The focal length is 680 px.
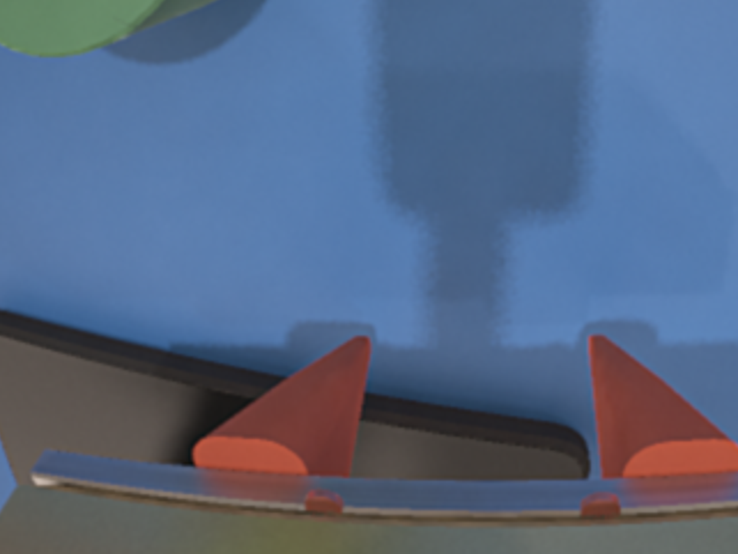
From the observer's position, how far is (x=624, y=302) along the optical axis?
0.122 meters

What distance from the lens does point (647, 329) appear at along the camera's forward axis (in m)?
0.124

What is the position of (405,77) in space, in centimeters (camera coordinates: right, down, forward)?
(0.5, -3.3, 10.8)

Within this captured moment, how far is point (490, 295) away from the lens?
0.126 m

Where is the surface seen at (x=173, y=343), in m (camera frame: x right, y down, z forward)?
(-0.043, 0.015, 0.146)

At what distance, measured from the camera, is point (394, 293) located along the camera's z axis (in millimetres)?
129

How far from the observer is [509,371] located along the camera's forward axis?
0.134 m

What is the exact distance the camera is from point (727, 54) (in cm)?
9.5

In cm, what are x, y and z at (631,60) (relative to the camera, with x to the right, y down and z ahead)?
(4.1, -3.5, 9.9)

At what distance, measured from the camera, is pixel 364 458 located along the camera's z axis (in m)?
0.142

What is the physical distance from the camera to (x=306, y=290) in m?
0.133

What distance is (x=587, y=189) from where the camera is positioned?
0.112m
